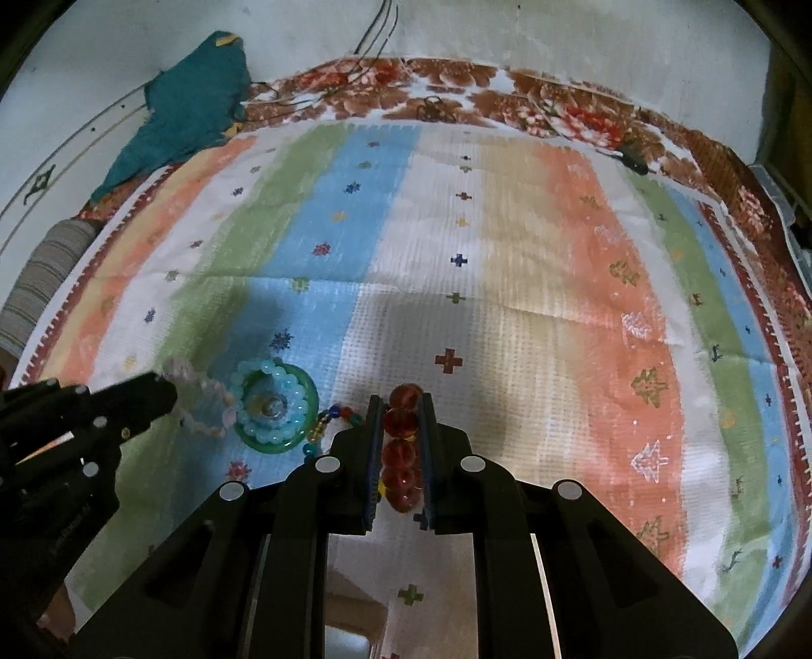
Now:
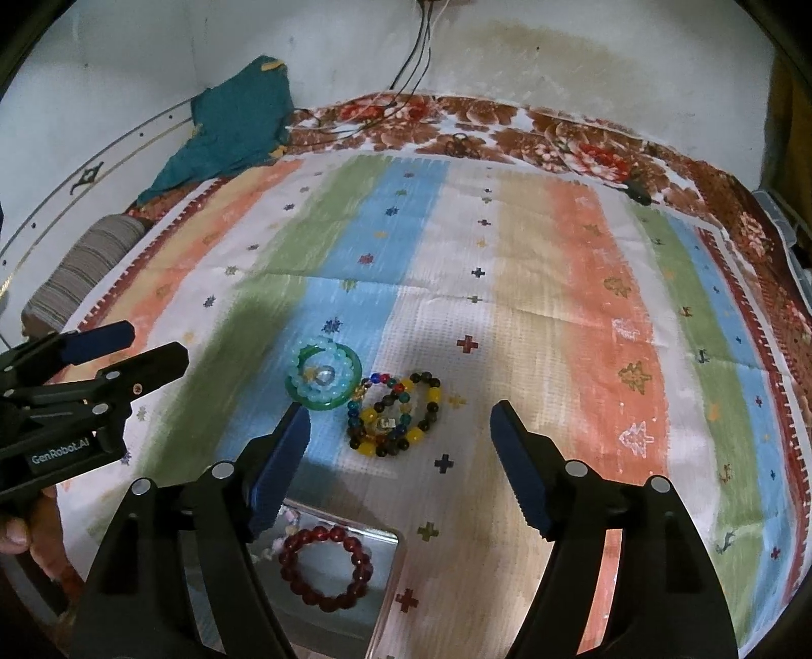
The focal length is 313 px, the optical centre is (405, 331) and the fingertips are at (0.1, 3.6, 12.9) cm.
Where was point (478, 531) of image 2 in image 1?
[469, 596]
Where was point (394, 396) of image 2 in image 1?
[359, 434]
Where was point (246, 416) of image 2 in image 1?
[191, 467]
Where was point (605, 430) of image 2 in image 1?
[616, 456]
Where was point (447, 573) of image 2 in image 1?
[436, 644]
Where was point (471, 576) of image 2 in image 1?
[463, 648]
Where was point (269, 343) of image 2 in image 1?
[210, 368]
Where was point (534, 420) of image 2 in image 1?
[534, 454]
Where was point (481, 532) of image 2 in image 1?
[472, 597]
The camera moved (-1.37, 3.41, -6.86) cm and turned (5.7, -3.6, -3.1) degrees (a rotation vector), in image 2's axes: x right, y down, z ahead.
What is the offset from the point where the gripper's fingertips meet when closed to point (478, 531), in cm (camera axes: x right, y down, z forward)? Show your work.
In image 1: (469, 596)
Lens distortion: too large to triangulate
Depth by eye ≈ 19.3 cm
Right of the camera ≈ 5.4 cm
Down from the camera ≈ 14.8 cm
From the fingertips = (right, down, depth) − fingertips = (5.4, 14.8, 19.3) − (0.1, 3.6, 12.9) = (5.3, 11.2, 6.4) cm
Between the fingers? no
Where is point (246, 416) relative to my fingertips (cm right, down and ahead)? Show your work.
In image 1: (191, 467)
Lens distortion: too large to triangulate
Depth by eye ≈ 26.0 cm
Right of the camera ≈ -15.0 cm
Down from the camera ≈ 8.1 cm
From the fingertips = (right, down, depth) − fingertips = (-15.0, 8.1, 26.0) − (0.1, 3.6, 12.9) = (-15.1, 4.5, 13.1) cm
Between the fingers? no
